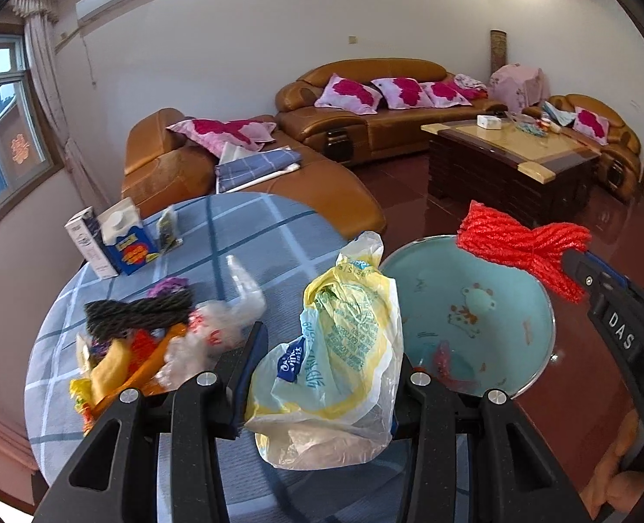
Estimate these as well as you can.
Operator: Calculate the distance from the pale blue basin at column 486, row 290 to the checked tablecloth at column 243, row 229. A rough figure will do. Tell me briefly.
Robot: About 0.4 metres, straight-line.
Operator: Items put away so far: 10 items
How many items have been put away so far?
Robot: So far, 10 items have been put away.
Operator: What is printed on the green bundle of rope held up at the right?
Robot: The rope is red, with no print.
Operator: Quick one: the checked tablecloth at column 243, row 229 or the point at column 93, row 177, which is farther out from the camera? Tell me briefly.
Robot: The point at column 93, row 177 is deeper.
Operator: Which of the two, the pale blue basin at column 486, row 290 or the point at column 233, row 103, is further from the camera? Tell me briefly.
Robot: That's the point at column 233, row 103.
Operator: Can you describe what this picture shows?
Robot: A living room with leather seating and a wooden coffee table is seen behind a cloth-covered round table holding assorted items, with black grippers in the foreground, one holding a crumpled plastic bag.
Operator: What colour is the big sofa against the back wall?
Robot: The sofa is brown.
